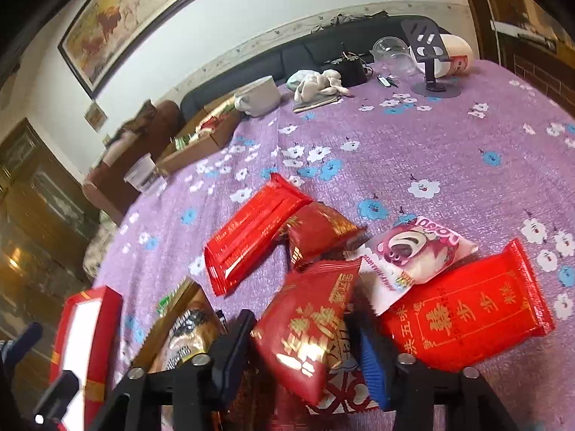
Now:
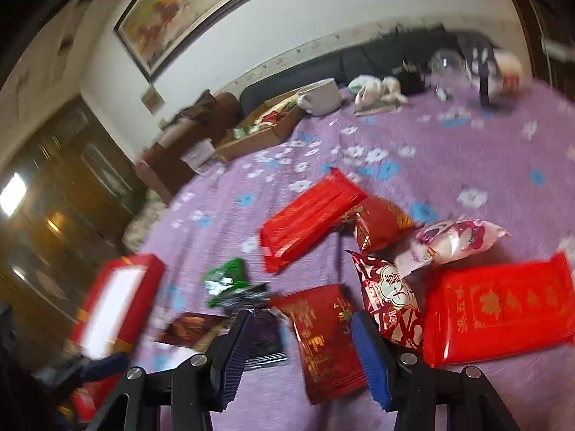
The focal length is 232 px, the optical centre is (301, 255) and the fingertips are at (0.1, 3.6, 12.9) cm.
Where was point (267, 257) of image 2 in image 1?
[214, 278]
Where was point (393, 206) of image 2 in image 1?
[331, 211]
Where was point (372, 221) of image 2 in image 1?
[304, 232]
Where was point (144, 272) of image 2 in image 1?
[101, 306]
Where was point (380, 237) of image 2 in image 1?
[314, 248]
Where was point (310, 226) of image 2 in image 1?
[253, 241]
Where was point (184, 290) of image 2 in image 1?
[141, 321]
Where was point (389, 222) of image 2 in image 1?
[325, 230]
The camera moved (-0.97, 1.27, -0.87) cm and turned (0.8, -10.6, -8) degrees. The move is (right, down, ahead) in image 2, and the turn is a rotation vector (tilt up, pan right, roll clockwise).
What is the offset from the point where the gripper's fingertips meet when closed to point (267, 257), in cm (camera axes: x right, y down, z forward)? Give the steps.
Match in image 1: (214, 278)
Lens distortion: too large to triangulate
Depth by eye: about 19.9 cm
Right of the camera = (x - centre x) * depth / focal length = (267 - 301) * 19.9 / 232 = -2.9 cm
Down from the camera = (y - centre y) * depth / focal length = (257 - 255) * 19.9 / 232 = 0.2 cm
From the fingertips = (right, down, depth) - fingertips = (-2.9, 0.2, 19.9) - (0.1, 3.6, 12.9) = (-3.0, -3.4, 7.0) cm
Is that point where the fingertips would close? no
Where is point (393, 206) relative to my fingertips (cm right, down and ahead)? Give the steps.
Match in image 1: (331, 211)
Lens distortion: too large to triangulate
Depth by eye: about 14.7 cm
Right of the camera: about 6.3 cm
Down from the camera: about -3.3 cm
From the fingertips = (right, down, depth) - fingertips = (6.3, -3.3, 14.7) - (0.1, 3.6, 12.9) = (6.2, -6.9, 1.8) cm
Is that point where the fingertips would close? no
